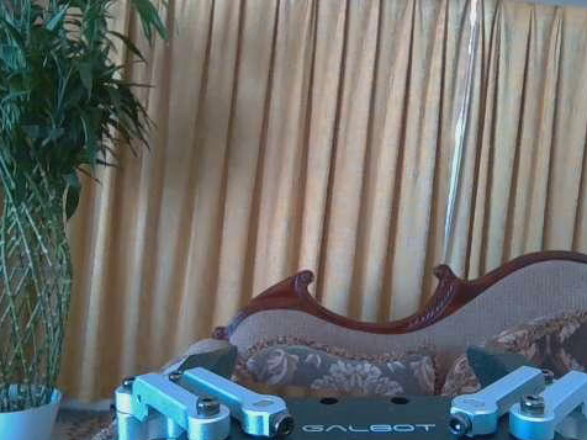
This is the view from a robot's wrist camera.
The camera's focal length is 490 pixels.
(1) Estimate how far the surface at (x=163, y=12) lies from the surface at (x=183, y=319) in the physical scene.
Solution: 1.54 m
(2) what depth is the surface at (x=163, y=12) at
Solution: 2.50 m
(3) So how far away from us is the surface at (x=349, y=170) in this picture?
Solution: 2.46 m
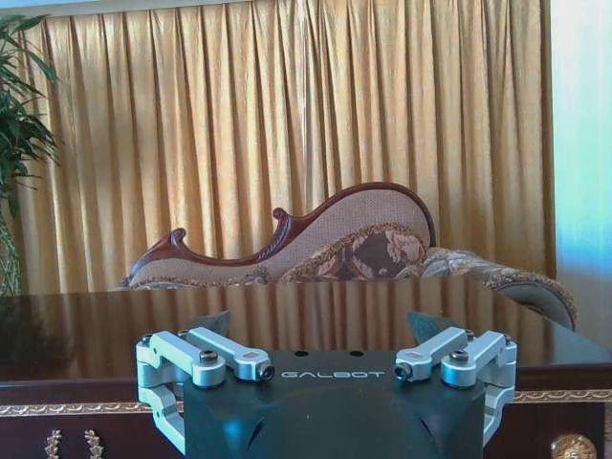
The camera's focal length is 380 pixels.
(4) Estimate how far the surface at (x=224, y=120) lies from the surface at (x=218, y=185) in the physical scene.
Solution: 0.43 m
(5) what depth is the surface at (x=45, y=176) at
Solution: 2.56 m
(6) So how far away from us is the surface at (x=114, y=225) in this picture?
Solution: 2.60 m
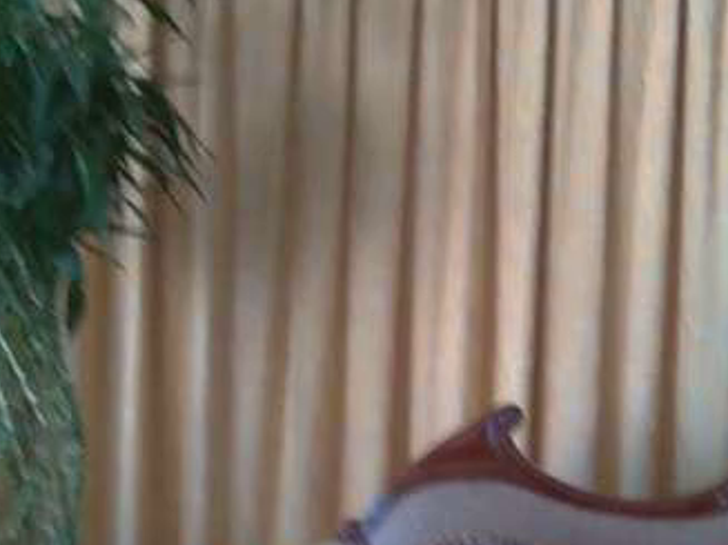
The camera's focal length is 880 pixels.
(7) Estimate how far the surface at (x=99, y=316) lies from the surface at (x=1, y=470) in the physical scene.
Solution: 0.75 m
(8) what depth is the surface at (x=412, y=274) at
Solution: 2.38 m
(9) So how far away from us is the surface at (x=401, y=183) in this picture?
Solution: 2.39 m
